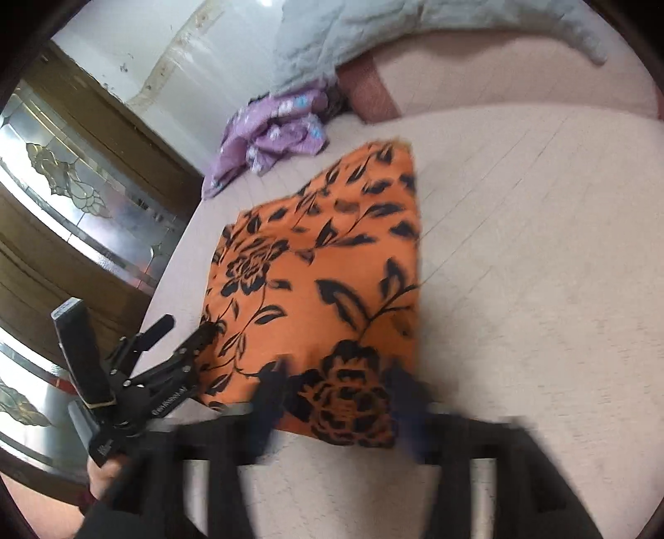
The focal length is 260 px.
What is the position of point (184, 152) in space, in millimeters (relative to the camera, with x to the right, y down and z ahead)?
(-687, -632, 880)

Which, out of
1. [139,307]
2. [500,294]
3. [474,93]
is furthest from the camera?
[139,307]

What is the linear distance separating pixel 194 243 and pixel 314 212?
1.380ft

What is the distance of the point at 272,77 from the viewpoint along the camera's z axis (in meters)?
0.35

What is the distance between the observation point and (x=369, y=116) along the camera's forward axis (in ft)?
1.36

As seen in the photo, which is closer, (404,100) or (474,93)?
(474,93)

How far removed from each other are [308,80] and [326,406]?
0.50m

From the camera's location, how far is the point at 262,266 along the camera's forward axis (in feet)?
0.73

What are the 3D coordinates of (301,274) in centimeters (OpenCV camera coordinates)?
(-2.7, -1.3, 19.6)

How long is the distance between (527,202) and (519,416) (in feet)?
0.61

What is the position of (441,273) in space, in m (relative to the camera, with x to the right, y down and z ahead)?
(0.088, -0.016, 0.200)

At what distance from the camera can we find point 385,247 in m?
0.18

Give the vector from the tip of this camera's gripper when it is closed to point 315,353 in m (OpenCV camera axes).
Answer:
(-0.015, 0.003, 0.031)

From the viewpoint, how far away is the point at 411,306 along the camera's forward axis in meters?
0.17

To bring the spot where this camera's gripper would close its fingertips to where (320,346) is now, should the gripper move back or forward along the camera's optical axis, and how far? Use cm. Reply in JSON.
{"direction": "forward", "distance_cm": 3.2}

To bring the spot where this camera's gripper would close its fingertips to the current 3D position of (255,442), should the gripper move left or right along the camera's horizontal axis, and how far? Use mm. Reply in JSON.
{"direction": "left", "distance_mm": 28}

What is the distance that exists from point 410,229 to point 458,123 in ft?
0.82

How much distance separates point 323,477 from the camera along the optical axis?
0.533ft

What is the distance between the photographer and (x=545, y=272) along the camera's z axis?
5.97 inches

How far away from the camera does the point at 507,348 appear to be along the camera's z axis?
148mm

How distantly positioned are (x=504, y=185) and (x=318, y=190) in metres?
0.20

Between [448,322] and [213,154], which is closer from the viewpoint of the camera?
[448,322]

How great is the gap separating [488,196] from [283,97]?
41.2cm

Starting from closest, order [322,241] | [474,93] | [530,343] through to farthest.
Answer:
[530,343]
[322,241]
[474,93]

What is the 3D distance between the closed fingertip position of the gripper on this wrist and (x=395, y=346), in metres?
0.04

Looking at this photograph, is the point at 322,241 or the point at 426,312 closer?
the point at 426,312

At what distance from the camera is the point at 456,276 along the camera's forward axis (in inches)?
7.55
